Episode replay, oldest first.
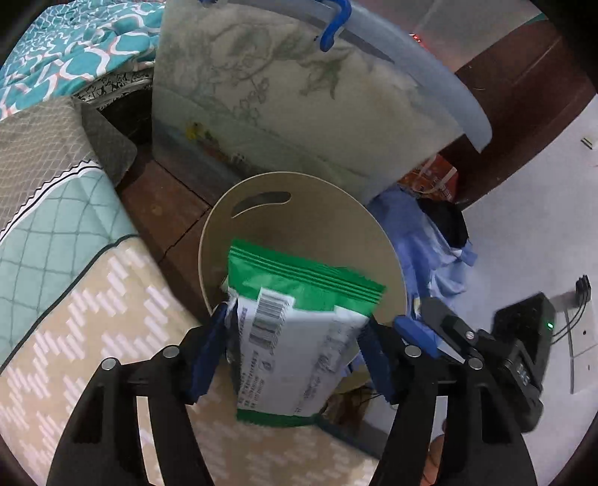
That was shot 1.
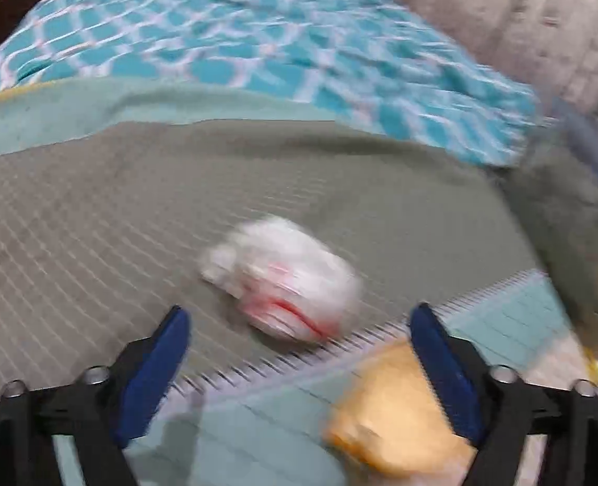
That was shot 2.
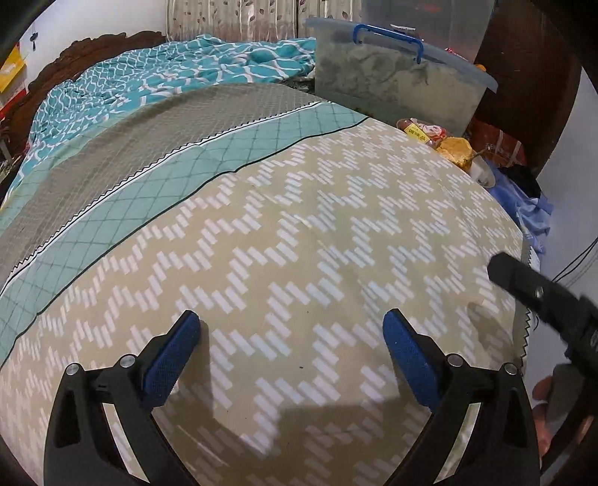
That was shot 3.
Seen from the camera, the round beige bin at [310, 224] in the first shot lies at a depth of 28.4 cm.
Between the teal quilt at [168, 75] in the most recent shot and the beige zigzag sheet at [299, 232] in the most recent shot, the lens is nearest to the beige zigzag sheet.
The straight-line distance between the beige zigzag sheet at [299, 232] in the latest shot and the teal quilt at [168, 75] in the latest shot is 87.1 cm.
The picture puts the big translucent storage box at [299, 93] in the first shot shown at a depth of 18.5 cm.
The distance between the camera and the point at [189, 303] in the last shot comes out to 12.1 cm.
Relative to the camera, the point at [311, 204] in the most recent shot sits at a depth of 17.1 cm.
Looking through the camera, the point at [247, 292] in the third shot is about 12.8 cm away.
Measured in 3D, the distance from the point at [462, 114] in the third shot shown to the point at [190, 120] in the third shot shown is 52.2 cm.
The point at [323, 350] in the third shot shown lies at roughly 11.1 cm from the camera.
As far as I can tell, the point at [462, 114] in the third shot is 32.5 cm from the camera.
